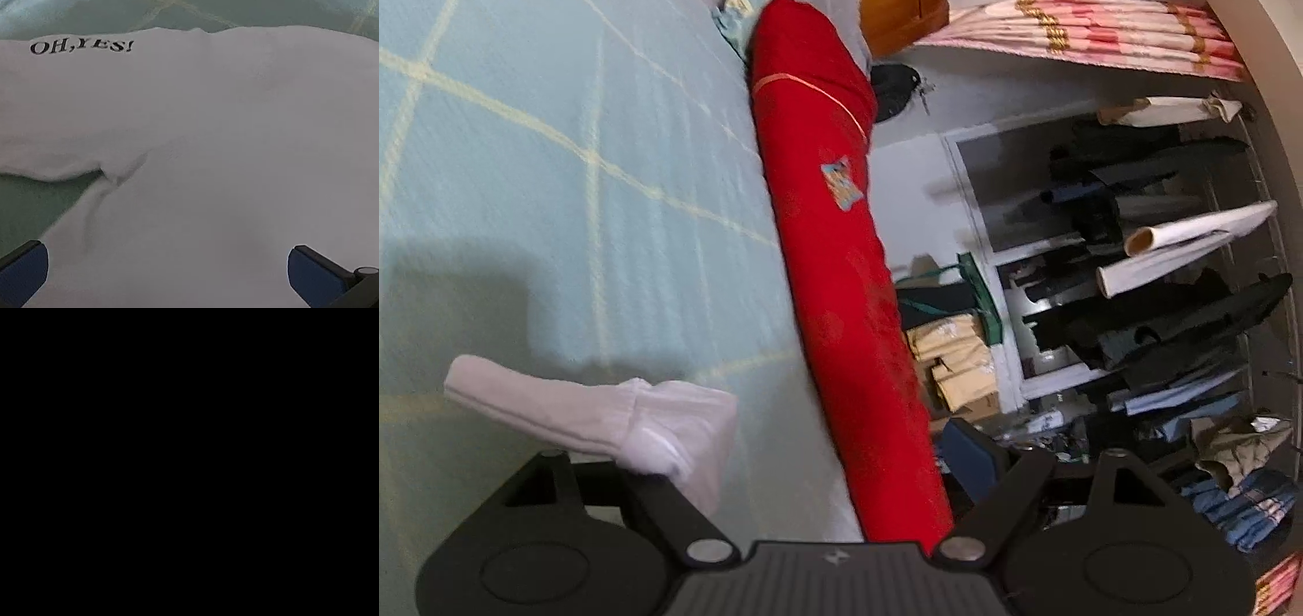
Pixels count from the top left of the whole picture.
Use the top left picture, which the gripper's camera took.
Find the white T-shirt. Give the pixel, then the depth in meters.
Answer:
(232, 156), 0.204 meters

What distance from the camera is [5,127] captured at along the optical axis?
24.0cm

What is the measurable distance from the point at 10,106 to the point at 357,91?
0.244m

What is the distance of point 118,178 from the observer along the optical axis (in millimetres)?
200

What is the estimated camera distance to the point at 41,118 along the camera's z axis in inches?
9.49

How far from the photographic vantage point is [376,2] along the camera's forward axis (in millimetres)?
305

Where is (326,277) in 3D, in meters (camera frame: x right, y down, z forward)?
(0.041, 0.036, 0.102)

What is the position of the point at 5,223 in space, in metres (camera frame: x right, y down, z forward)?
(-0.105, 0.040, 0.195)

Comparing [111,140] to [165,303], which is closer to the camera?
[165,303]

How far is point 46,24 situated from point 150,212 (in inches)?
8.94

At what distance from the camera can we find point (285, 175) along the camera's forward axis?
0.195 metres

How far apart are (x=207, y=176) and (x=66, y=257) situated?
85 mm

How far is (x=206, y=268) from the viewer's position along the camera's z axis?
0.555ft

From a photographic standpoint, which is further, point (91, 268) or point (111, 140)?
point (111, 140)

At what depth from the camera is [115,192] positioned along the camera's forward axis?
196mm

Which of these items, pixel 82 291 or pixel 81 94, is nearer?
pixel 82 291

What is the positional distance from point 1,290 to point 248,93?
18.5 cm

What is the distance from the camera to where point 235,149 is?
0.208 meters
